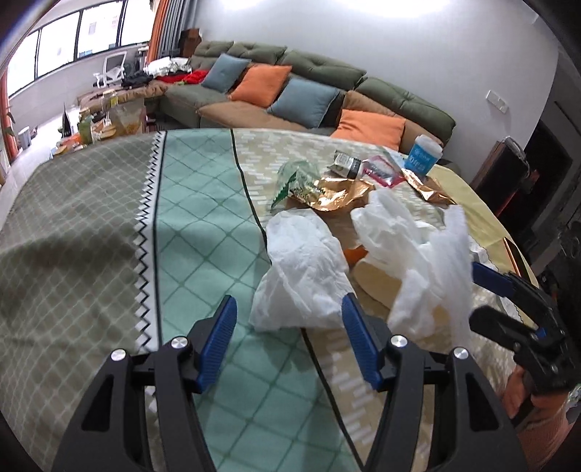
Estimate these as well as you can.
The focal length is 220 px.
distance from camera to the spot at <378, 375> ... 6.3 cm
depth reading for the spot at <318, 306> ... 11.7 cm
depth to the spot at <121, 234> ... 12.0 cm
